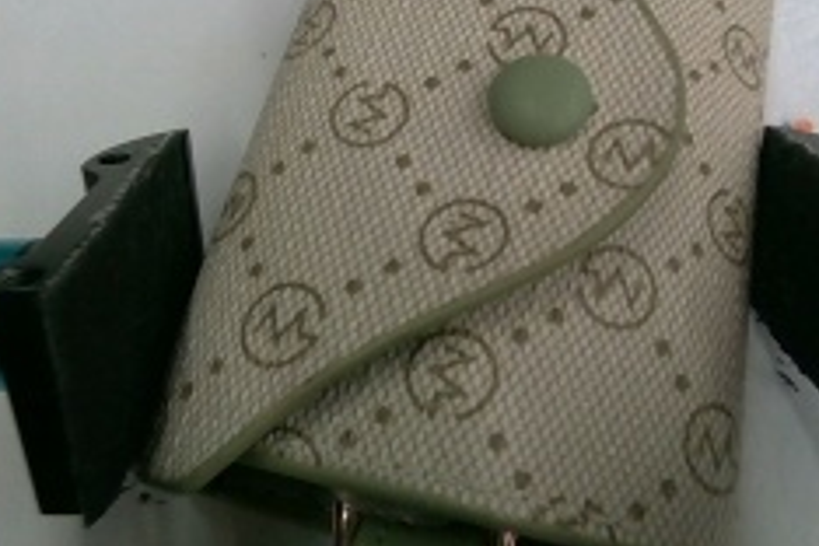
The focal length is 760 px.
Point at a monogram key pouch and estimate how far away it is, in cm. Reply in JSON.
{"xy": [456, 383], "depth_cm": 7.2}
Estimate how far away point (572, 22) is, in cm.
8.3
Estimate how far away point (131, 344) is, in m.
0.077
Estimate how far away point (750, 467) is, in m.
0.093
